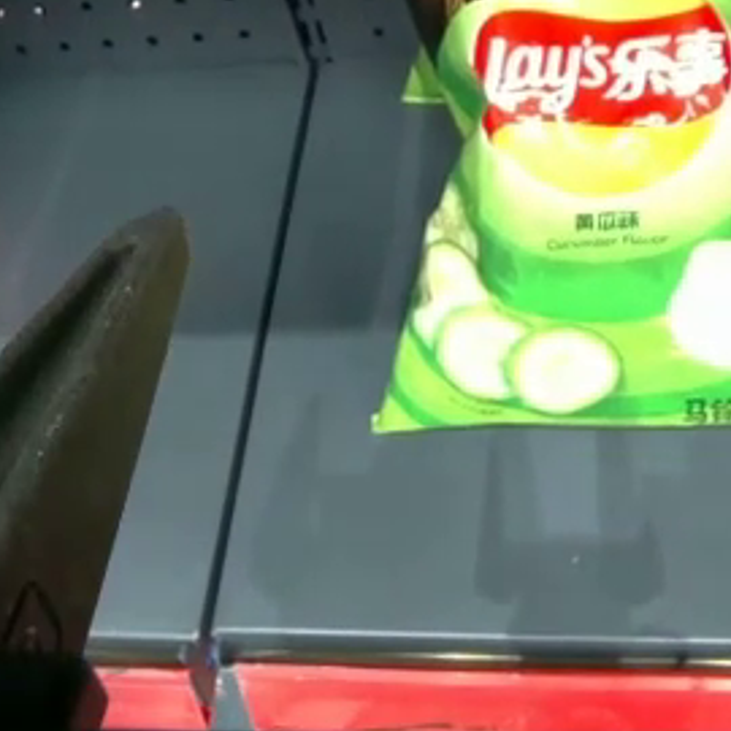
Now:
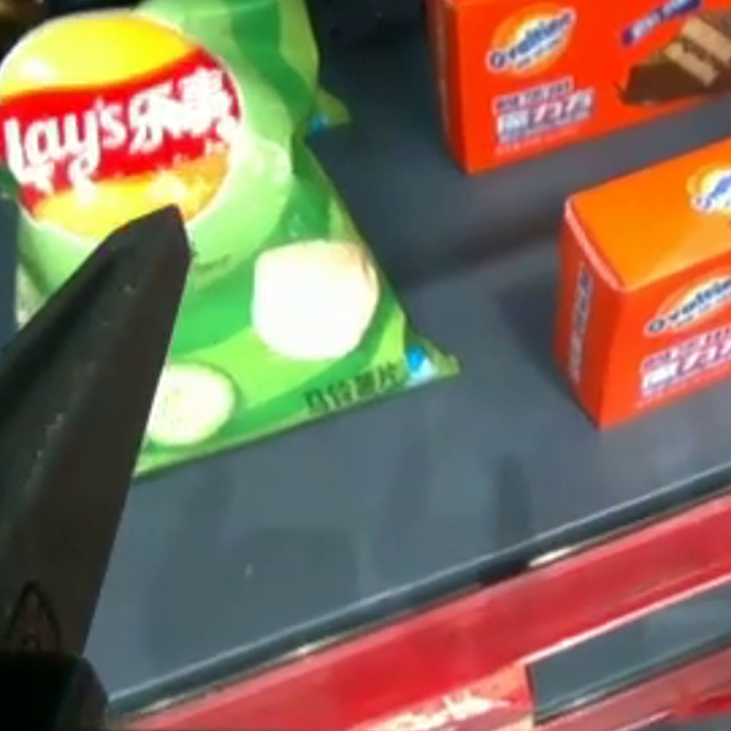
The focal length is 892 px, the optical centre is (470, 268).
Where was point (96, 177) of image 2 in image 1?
[567, 116]
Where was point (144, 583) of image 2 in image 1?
[466, 534]
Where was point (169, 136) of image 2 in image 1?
[650, 92]
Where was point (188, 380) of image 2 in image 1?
[581, 349]
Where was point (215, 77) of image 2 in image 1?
[716, 41]
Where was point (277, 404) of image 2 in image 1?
[655, 401]
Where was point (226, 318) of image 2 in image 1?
[644, 298]
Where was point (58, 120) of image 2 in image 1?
[544, 48]
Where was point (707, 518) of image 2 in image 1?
out of view
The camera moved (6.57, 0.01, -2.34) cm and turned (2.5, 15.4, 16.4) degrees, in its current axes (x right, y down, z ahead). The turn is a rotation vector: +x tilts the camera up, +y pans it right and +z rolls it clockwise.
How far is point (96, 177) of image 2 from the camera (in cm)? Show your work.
Same point in image 1: (567, 116)
Lens distortion: small
With the camera's turn undone = (567, 116) rotated by (-2.5, -15.4, -16.4) degrees = (287, 167)
Parallax in x = 287 − 96 = 191 px
Pixels from centre = 287 − 470 = -183 px
Depth = (focal length × move right − pixels from centre × move ahead) ÷ parallax = (892 × 6.57 − (-183) × (-2.34)) ÷ 191 = (5860.44 − 428.22) ÷ 191 = 5432.22 ÷ 191 = 28.4 cm
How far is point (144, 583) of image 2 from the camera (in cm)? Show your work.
Same point in image 1: (466, 534)
Lens distortion: small
With the camera's turn undone = (466, 534) rotated by (-2.5, -15.4, -16.4) degrees = (308, 609)
Parallax in x = 308 − 144 = 164 px
Pixels from centre = 308 − 470 = -162 px
Depth = (focal length × move right − pixels from centre × move ahead) ÷ parallax = (892 × 6.57 − (-162) × (-2.34)) ÷ 164 = (5860.44 − 379.08) ÷ 164 = 5481.36 ÷ 164 = 33.4 cm
